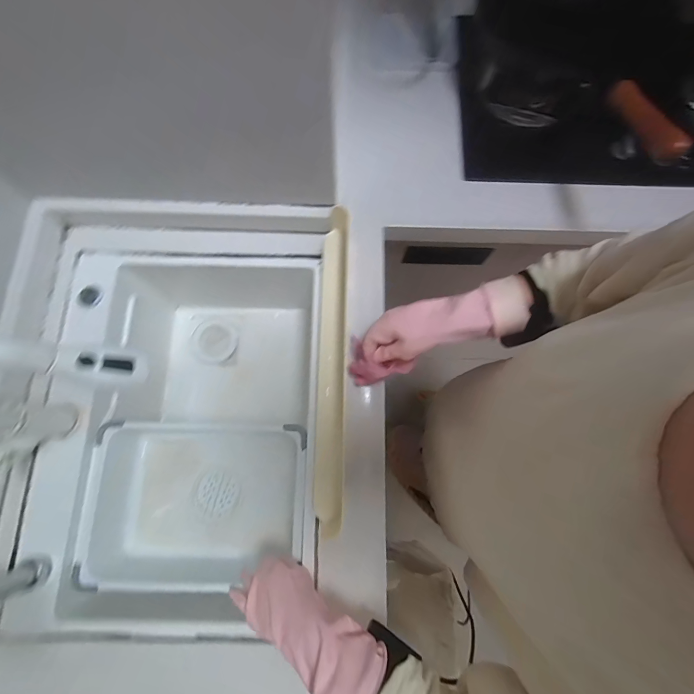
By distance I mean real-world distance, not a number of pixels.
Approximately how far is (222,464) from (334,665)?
39.1cm

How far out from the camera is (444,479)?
0.460 metres

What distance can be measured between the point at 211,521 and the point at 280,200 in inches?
25.80

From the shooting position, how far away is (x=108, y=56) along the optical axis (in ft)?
1.741

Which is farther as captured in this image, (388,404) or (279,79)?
(388,404)

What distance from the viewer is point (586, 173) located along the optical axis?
0.728 meters

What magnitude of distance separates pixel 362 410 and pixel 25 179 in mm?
760

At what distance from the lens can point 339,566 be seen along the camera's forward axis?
490 mm

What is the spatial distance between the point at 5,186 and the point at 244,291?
1.301 ft

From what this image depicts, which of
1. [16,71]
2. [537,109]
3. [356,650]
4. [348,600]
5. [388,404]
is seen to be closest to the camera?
[356,650]

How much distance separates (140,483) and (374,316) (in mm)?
578

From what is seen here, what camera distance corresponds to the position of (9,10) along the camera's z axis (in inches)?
19.05

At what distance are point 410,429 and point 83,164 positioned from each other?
114.0 cm

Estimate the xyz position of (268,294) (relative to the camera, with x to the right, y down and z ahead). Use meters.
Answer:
(-0.179, -0.120, 0.754)

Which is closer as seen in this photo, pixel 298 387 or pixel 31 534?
pixel 31 534

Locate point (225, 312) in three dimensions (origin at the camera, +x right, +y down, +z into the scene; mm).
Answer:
(-290, -81, 789)

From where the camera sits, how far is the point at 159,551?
567 mm

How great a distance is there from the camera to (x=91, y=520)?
539 mm

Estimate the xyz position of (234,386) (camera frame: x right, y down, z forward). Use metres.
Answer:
(-0.268, 0.094, 0.791)

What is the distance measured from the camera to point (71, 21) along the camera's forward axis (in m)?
0.498

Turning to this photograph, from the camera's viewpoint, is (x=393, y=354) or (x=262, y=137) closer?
(x=393, y=354)

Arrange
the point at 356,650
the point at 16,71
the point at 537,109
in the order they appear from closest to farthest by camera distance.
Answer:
the point at 356,650
the point at 16,71
the point at 537,109

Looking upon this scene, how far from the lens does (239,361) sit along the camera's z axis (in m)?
0.795
